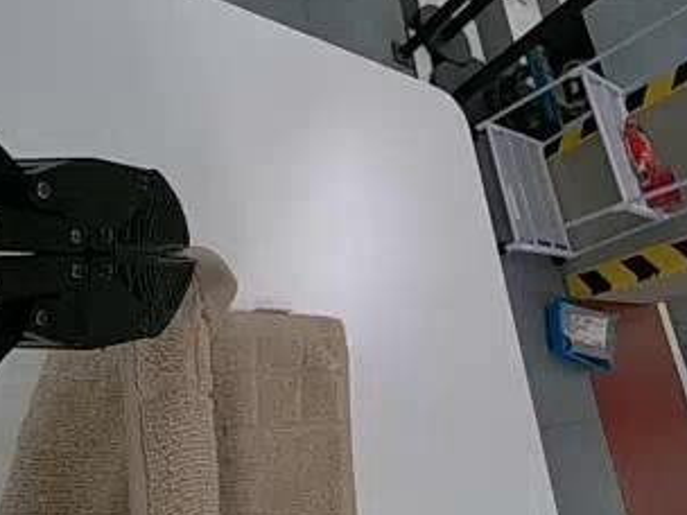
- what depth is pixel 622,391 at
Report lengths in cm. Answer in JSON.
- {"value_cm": 203.0}
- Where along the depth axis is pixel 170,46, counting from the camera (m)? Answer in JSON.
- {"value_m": 0.341}
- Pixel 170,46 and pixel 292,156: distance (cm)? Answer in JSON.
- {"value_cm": 11.3}
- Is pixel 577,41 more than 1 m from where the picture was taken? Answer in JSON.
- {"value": true}
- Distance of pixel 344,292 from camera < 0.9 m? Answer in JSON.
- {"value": true}
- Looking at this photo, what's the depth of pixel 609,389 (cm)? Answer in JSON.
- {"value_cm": 197.7}
